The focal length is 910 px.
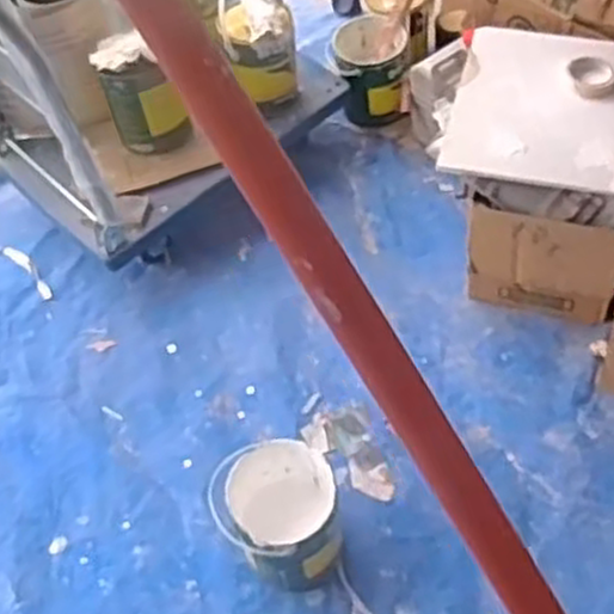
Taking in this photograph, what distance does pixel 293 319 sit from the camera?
6.160 feet

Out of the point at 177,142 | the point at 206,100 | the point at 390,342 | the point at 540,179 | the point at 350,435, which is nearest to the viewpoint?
the point at 206,100

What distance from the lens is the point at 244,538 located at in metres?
1.430

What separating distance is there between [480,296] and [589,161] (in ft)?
1.136

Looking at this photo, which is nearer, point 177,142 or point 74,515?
point 74,515

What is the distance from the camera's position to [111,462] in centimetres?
171.7

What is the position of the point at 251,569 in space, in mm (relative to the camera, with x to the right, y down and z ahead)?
(-93, 436, 1568)

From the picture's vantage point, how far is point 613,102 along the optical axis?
1668 millimetres

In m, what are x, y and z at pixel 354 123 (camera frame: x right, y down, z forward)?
(0.114, -0.447, 2.169)

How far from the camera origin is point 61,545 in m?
1.646

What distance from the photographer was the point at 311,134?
85.11 inches

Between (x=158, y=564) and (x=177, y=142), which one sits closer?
(x=158, y=564)

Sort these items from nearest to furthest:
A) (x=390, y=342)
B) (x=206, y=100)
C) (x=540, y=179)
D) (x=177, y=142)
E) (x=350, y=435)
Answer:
(x=206, y=100) → (x=390, y=342) → (x=540, y=179) → (x=350, y=435) → (x=177, y=142)

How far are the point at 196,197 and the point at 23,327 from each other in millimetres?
458

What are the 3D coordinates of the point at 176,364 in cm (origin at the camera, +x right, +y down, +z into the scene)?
(-26.3, 11.3, 184.8)

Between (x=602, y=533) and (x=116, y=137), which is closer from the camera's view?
(x=602, y=533)

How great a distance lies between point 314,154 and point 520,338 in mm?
682

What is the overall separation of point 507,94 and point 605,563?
83.9cm

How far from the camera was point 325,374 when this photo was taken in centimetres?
179.8

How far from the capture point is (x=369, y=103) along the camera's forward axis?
83.28 inches

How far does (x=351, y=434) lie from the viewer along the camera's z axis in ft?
5.573

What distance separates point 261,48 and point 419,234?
53.7 centimetres

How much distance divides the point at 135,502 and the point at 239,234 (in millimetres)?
629
